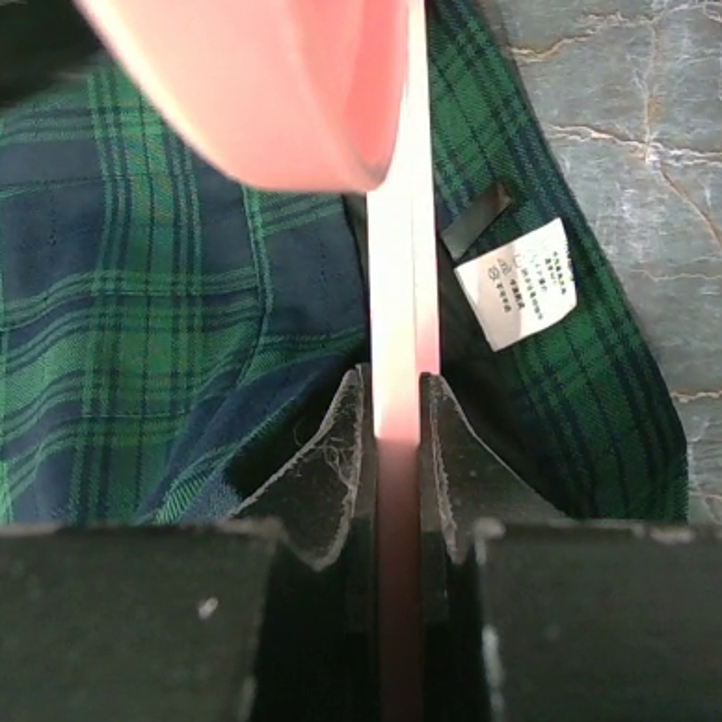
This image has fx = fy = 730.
Q: How wide is the white label near 520,289, so I know how far to open the claw? Use metres. Tell me briefly.
A: About 0.033 m across.
Q: How much distance separates the camera from the white label near 520,289? Use metres. Tell me briefly.
A: Close to 0.230 m.
